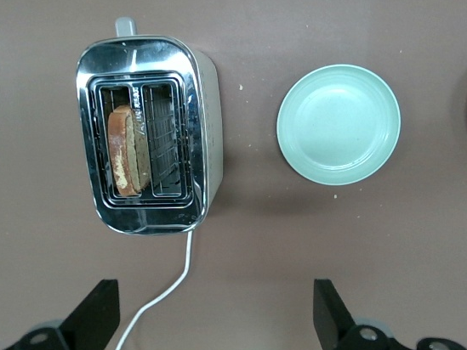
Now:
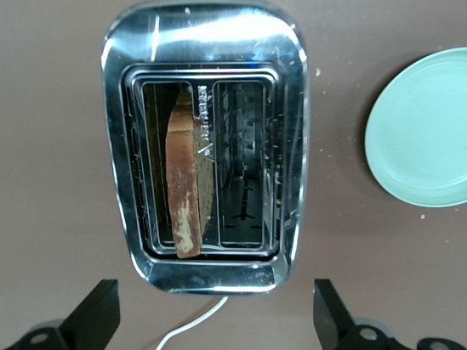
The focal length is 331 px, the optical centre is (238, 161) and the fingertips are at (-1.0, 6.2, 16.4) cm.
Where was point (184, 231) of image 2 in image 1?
[119, 171]
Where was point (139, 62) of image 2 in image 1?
[98, 74]
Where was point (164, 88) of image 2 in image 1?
[120, 95]
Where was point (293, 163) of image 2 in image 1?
[194, 133]
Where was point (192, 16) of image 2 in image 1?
[126, 47]
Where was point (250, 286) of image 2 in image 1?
[176, 224]
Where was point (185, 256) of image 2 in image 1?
[123, 192]
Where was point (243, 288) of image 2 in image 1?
[171, 226]
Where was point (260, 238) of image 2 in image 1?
[180, 189]
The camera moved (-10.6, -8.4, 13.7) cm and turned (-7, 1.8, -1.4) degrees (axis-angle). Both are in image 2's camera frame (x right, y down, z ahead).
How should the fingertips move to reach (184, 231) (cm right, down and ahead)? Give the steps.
Match in image 1: (119, 171)
Lens distortion: small
With the camera's turn undone = (119, 171) rotated by (7, -1.8, 1.4) degrees = (107, 127)
Disparity in y = 127 - 231 = -104 px
Pixels from centre = 127 - 161 = -34 px
Depth = (focal length · move down - pixels from centre · move ahead) / disparity = (331 · (-8.4) - (-34) · 13.7) / (-104) = (-2780.4 - (-465.8)) / (-104) = -2314.6 / (-104) = 22.3 cm
Right of the camera = (x - centre x) · depth / focal length = (184 - 238) · 22.3 / 331 = -3.6 cm
Down from the camera = (y - centre y) · depth / focal length = (231 - 161) · 22.3 / 331 = 4.7 cm
From the fingertips = (right, down, depth) - fingertips = (-3.6, 4.7, 22.3) - (-1.0, 6.2, 16.4) = (-2.6, -1.5, 5.9) cm
Between the fingers? no
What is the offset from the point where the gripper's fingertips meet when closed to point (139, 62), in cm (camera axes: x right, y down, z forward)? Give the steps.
Match in image 1: (98, 74)
Lens distortion: small
With the camera's turn undone = (98, 74) rotated by (7, -1.8, 1.4) degrees = (82, 24)
Disparity in x = 82 - 139 = -57 px
Pixels from centre = 82 - 238 = -156 px
Depth = (focal length · move right - pixels from centre · move ahead) / disparity = (331 · (-10.6) - (-156) · 13.7) / (-57) = (-3508.6 - (-2137.2)) / (-57) = -1371.4 / (-57) = 24.1 cm
Right of the camera ≈ -7.3 cm
Down from the camera ≈ -7.3 cm
From the fingertips = (right, down, depth) - fingertips = (-7.3, -7.3, 24.1) - (-1.0, 6.2, 16.4) = (-6.3, -13.5, 7.7) cm
Between the fingers? no
